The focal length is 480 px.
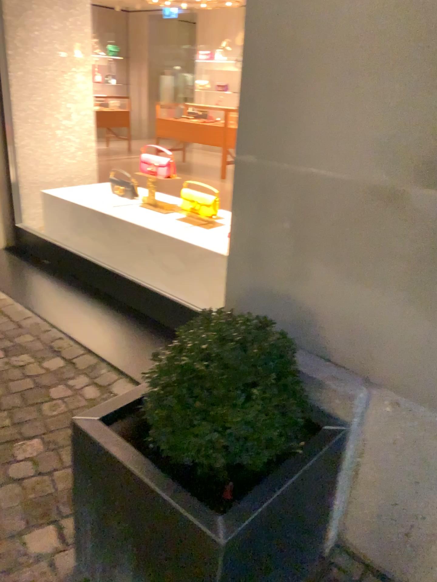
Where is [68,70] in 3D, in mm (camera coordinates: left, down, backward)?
(1123, -1612, -3639)

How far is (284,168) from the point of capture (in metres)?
1.32

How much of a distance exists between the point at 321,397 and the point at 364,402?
12 cm

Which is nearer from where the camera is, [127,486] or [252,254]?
[127,486]

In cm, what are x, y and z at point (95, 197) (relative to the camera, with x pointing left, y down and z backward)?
(87, -62, -345)

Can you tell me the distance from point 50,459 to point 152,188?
7.42 feet

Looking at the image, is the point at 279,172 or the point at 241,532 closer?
the point at 241,532

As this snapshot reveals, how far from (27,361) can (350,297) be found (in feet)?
5.45

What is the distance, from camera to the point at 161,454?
1.13 metres

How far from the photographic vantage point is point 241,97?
4.41 ft

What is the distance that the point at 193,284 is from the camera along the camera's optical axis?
265cm

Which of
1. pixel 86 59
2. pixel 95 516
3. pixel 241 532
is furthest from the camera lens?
pixel 86 59

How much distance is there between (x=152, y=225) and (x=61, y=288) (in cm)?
72

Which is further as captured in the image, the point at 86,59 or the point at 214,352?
the point at 86,59

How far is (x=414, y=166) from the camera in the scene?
3.58 ft

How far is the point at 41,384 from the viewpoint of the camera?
2.15 metres

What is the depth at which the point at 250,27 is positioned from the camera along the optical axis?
127 centimetres

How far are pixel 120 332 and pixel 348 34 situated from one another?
1870mm

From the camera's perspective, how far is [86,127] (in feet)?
12.9

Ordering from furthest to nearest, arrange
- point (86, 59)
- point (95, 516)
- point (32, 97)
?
1. point (86, 59)
2. point (32, 97)
3. point (95, 516)

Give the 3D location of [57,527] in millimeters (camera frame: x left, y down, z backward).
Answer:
(489, 740, -1473)

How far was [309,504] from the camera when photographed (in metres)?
1.24

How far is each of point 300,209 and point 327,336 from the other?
364 mm
